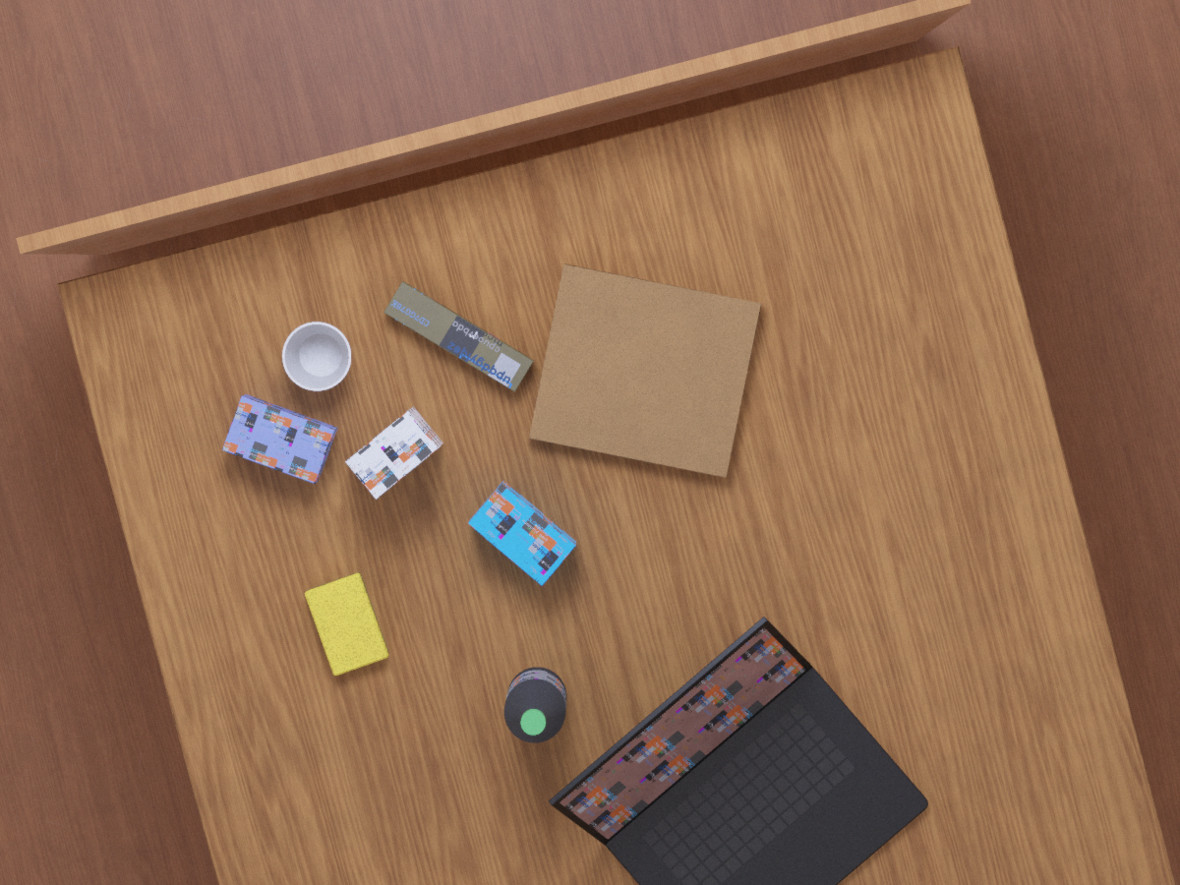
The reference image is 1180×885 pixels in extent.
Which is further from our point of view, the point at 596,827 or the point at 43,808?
the point at 43,808

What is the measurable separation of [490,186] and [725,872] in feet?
3.03

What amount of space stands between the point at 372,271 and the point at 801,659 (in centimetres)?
73.4

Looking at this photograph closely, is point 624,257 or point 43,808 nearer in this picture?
point 624,257

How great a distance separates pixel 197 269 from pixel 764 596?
32.79 inches

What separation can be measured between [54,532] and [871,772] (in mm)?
1360

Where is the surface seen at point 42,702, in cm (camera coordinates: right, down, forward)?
(-79.0, 37.6, 602.1)

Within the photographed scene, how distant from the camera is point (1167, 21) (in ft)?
19.59

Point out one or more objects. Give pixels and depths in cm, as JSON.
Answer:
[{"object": "box", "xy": [645, 371], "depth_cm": 527.1}]

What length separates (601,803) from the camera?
17.100 ft

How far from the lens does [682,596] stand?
5.32 metres

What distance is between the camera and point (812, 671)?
530.6 cm

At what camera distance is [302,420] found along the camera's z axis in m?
5.23

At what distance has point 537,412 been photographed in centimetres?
527.3

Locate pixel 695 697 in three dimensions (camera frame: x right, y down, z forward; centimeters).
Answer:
(13.1, 31.5, 515.0)

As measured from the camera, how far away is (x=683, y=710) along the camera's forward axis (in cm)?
515.6

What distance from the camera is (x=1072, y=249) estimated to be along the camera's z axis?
598.7 centimetres
